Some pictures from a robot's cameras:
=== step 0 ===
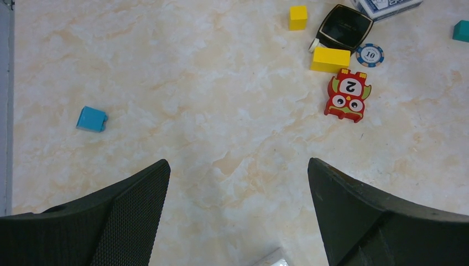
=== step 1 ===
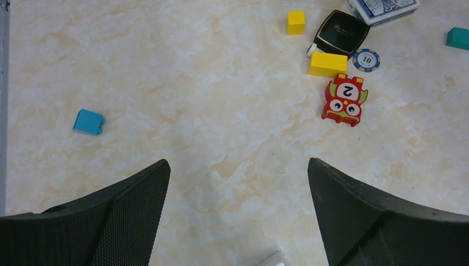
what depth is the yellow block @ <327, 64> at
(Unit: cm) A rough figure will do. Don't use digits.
thirty-four centimetres
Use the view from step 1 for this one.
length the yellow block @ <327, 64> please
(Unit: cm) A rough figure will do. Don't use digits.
five centimetres
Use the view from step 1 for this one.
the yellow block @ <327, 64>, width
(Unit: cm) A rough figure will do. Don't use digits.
three centimetres
